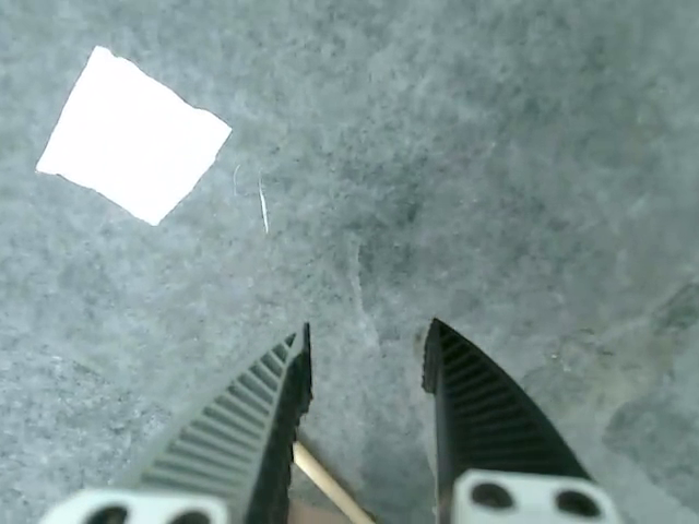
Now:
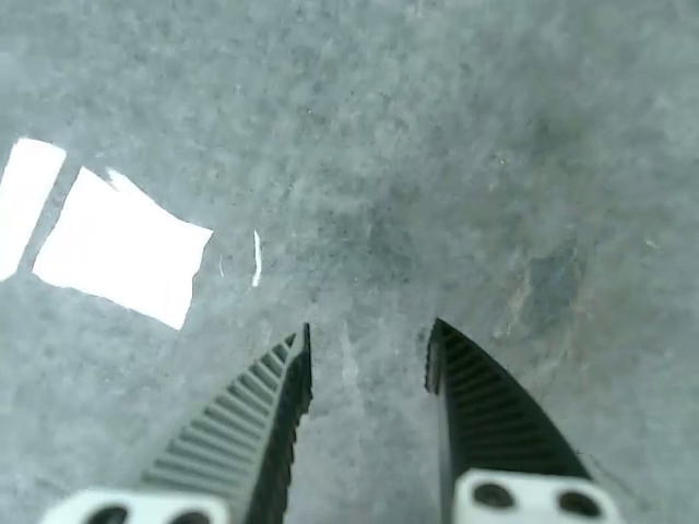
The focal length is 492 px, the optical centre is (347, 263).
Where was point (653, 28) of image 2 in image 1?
out of view
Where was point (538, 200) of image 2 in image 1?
[688, 145]
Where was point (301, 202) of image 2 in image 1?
[427, 104]
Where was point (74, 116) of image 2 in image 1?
out of view
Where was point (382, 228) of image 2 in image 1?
[510, 149]
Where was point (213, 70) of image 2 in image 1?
out of view
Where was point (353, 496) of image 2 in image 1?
[404, 423]
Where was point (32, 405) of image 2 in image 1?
[85, 287]
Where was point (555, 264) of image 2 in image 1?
[681, 219]
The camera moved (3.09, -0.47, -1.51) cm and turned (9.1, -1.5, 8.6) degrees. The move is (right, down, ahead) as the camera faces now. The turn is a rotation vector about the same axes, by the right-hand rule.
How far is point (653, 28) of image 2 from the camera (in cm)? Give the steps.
In image 1: out of view, so can't triangulate
Depth ≈ 13.0 cm
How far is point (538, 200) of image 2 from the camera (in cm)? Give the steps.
In image 1: (688, 145)
Lens distortion: small
Corrected for the turn = (688, 145) rotated by (-9.1, 1.5, -8.6) degrees = (680, 174)
Parallax in x = 680 - 538 = 142 px
Pixels from centre = 680 - 347 = 333 px
Depth = (focal length · move right - pixels from centre · move ahead) / parallax = (492 · 3.09 - 333 · (-1.51)) / 142 = (1520.28 - (-502.83)) / 142 = 2023.11 / 142 = 14.2 cm
